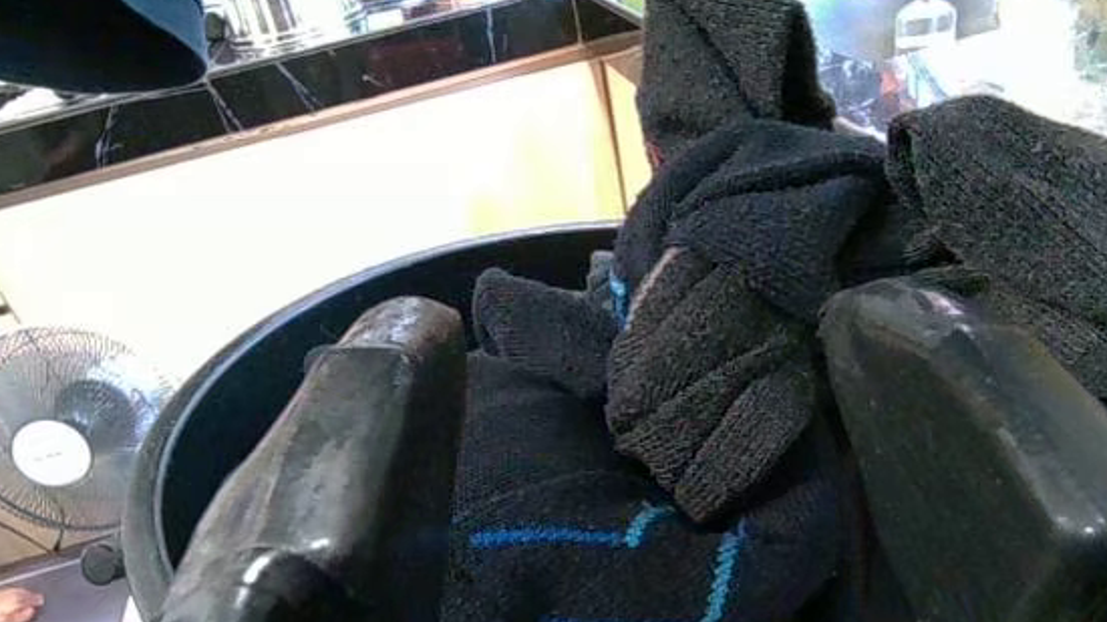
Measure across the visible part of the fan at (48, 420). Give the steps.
Actual span ≈ 23.9 cm
Endpoints: (13, 510), (84, 331)
Span in pixels = √((84 − 13)² + (510 − 331)²) = 193 px
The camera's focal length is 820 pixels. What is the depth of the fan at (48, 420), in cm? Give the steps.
Distance = focal length × actual span ÷ span in pixels = 820 × 23.9 ÷ 193 = 101.5 cm
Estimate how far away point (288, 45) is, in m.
0.918
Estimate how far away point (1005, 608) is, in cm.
6.4
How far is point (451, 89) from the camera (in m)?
0.927
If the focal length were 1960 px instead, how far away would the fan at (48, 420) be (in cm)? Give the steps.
Distance = focal length × actual span ÷ span in pixels = 1960 × 23.9 ÷ 193 = 242.7 cm
